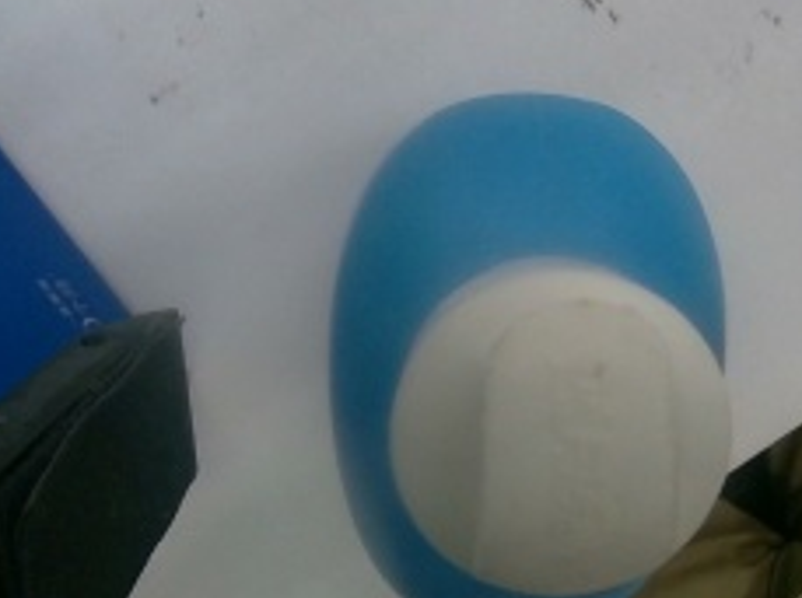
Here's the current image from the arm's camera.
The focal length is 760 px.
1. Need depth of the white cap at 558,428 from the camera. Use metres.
0.065 metres.
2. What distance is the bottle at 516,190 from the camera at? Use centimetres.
8.7 centimetres.
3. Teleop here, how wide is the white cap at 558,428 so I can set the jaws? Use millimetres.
28 millimetres.
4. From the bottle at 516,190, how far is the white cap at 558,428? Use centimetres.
3.3 centimetres.
